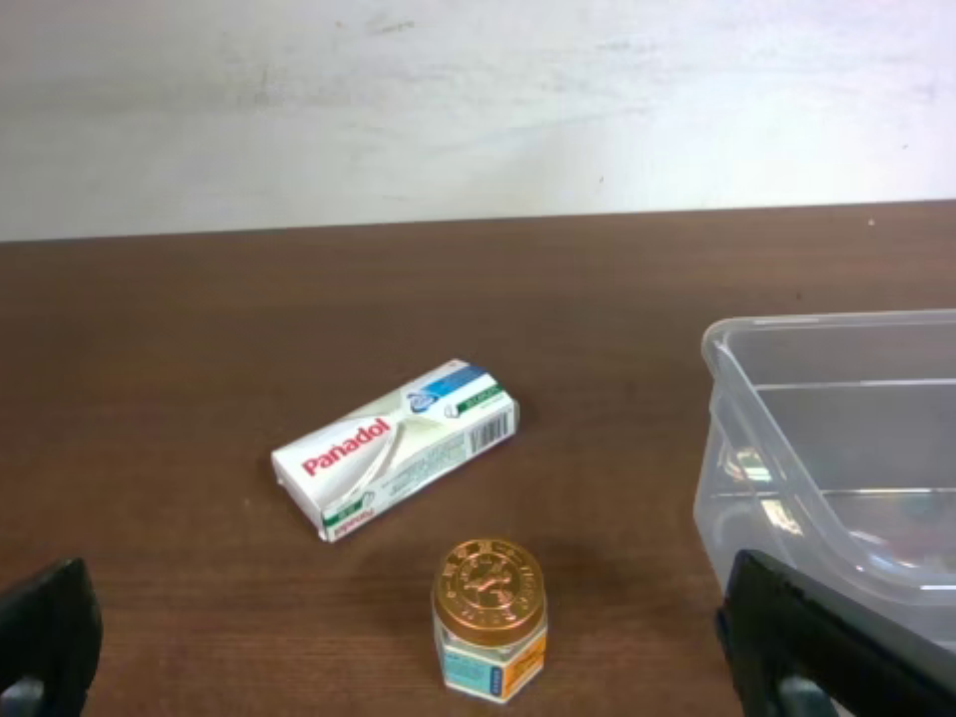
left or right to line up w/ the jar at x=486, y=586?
Right
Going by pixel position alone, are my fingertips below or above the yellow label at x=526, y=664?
Above
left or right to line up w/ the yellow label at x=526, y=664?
Right
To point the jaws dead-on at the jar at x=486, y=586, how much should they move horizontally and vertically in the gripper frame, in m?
Right: 0.025 m; down: 0.097 m
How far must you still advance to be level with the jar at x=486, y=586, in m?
Roughly 0.096 m
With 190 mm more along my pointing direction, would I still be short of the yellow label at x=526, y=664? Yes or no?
No
